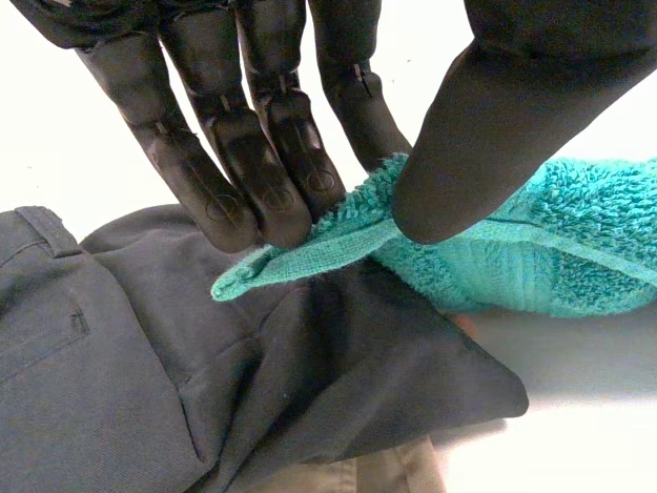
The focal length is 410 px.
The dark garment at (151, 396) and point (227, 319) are 2 inches apart.
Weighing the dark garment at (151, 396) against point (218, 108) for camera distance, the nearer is point (218, 108).
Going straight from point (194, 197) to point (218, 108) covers 1 inch.
